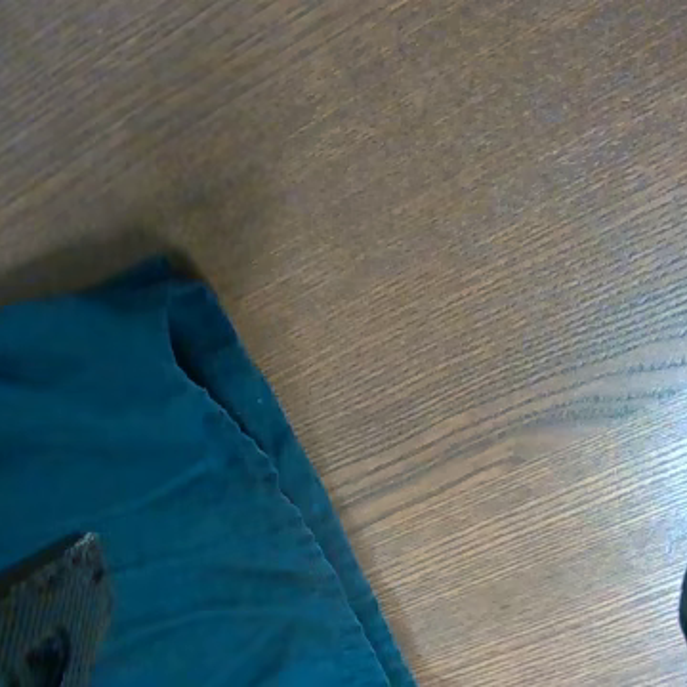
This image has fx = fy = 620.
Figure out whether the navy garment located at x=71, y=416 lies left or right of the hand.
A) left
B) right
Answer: A
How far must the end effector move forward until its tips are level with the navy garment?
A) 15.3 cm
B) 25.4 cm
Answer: A
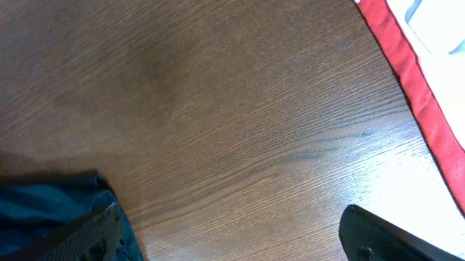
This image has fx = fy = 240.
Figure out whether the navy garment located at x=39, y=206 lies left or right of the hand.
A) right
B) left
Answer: B
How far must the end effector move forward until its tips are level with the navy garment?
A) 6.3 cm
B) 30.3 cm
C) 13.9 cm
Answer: C
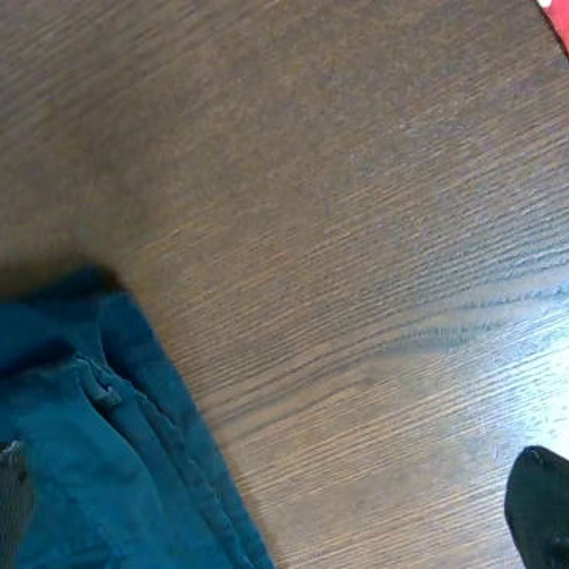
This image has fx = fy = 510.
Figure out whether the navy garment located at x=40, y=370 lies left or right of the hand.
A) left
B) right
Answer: A
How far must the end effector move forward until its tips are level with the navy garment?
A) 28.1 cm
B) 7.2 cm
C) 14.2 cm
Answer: C
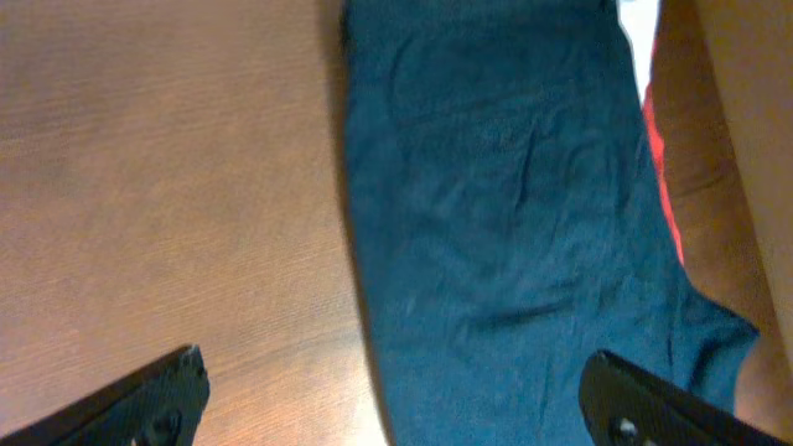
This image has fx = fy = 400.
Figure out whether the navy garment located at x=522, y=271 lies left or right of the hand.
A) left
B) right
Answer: B
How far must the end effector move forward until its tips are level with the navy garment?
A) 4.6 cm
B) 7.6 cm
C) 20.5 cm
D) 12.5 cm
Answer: C
